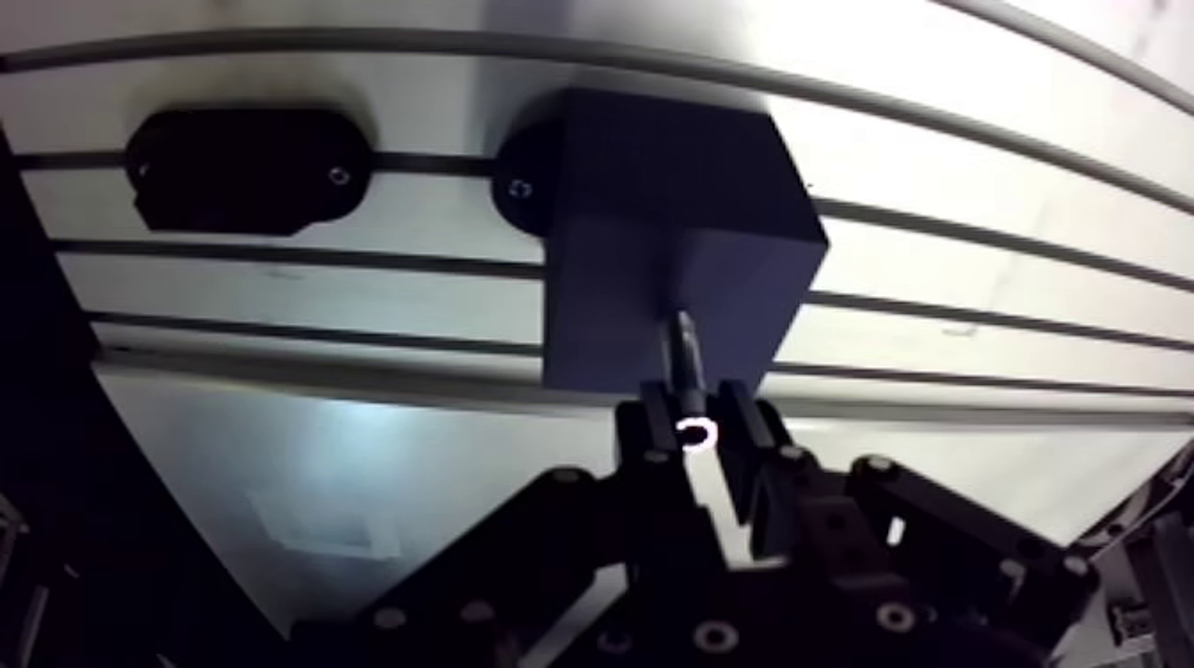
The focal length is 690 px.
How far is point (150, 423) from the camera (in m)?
0.347
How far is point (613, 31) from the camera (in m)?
0.203
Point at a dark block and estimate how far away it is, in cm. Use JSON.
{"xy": [686, 226], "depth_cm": 17.7}
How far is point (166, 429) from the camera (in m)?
0.350
